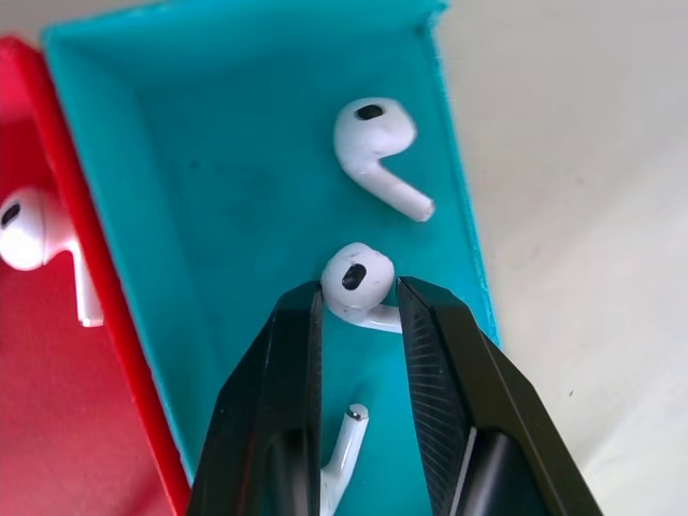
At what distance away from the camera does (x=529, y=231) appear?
119 mm

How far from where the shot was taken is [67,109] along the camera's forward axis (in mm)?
71

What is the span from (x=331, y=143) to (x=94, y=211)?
0.055 m

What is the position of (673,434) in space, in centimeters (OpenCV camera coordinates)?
(10.6, 5.6, 13.1)

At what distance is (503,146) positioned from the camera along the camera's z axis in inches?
4.50

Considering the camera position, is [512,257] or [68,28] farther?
[512,257]

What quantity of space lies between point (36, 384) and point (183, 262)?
53 mm

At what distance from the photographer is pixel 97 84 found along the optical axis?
0.264 feet

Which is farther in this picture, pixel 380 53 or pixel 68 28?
pixel 380 53

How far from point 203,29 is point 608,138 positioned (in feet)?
0.364

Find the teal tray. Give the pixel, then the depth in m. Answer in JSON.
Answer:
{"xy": [195, 195], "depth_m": 0.102}

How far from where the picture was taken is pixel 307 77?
10.2cm

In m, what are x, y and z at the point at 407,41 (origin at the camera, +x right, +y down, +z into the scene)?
(0.017, -0.054, 0.104)

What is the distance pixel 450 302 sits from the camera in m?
0.079

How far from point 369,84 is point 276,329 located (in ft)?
0.215

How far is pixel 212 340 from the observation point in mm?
105

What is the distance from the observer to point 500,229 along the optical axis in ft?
0.383

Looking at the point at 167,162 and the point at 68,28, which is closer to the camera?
the point at 68,28
